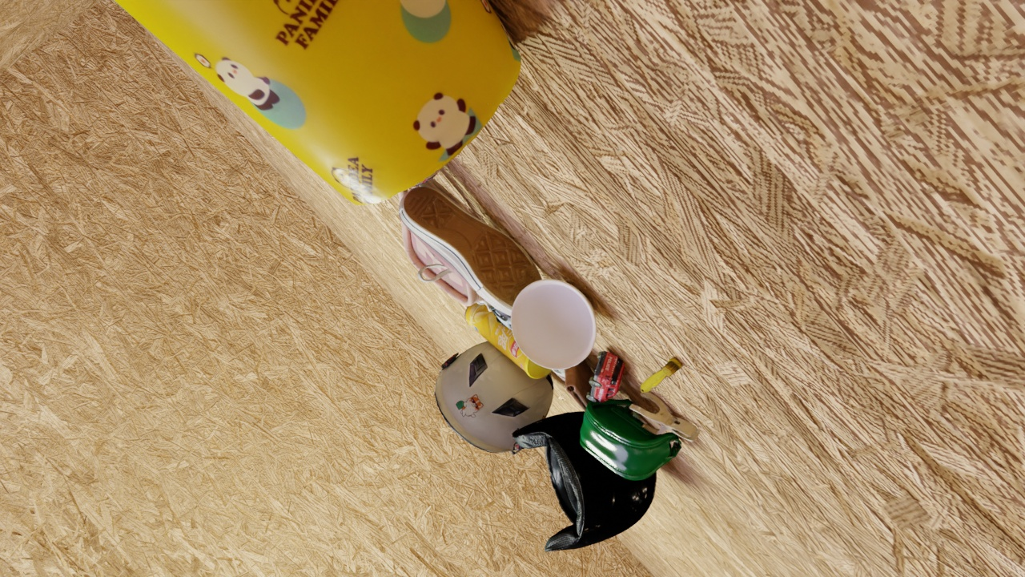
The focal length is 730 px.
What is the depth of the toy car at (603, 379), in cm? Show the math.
Edges: (610, 351), (597, 402)
Actual span parallel to the image plane ≈ 7.7 cm
Span in the image = √((610 − 597)² + (402 − 351)²) = 53 px
Distance = focal length × actual span / span in the image = 730 × 7.7 / 53 = 106.1 cm
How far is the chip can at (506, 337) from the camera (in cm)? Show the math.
Edges: (468, 306), (542, 378)
Actual span parallel to the image plane ≈ 19.2 cm
Span in the image = √((542 − 468)² + (378 − 306)²) = 103 px
Distance = focal length × actual span / span in the image = 730 × 19.2 / 103 = 136.1 cm
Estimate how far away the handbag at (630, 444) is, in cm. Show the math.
Edges: (587, 403), (668, 462)
Actual span parallel to the image plane ≈ 14.9 cm
Span in the image = √((668 − 587)² + (462 − 403)²) = 100 px
Distance = focal length × actual span / span in the image = 730 × 14.9 / 100 = 108.8 cm
